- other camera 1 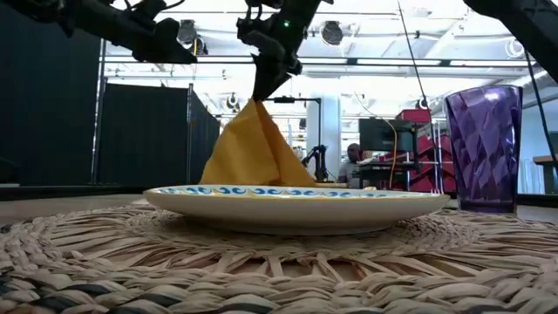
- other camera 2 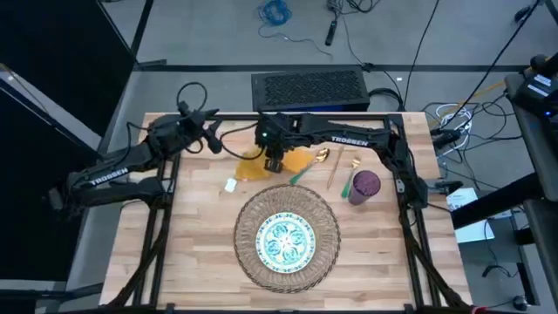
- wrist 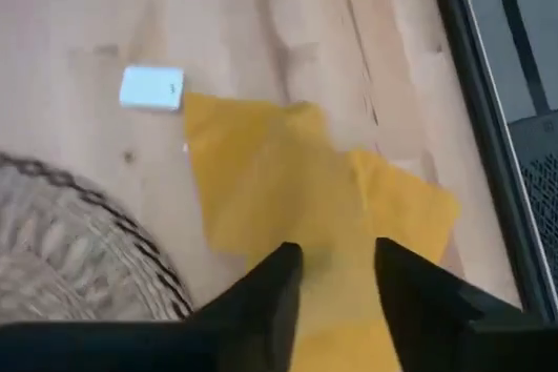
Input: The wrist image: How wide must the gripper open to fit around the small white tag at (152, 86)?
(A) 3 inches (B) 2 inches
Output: B
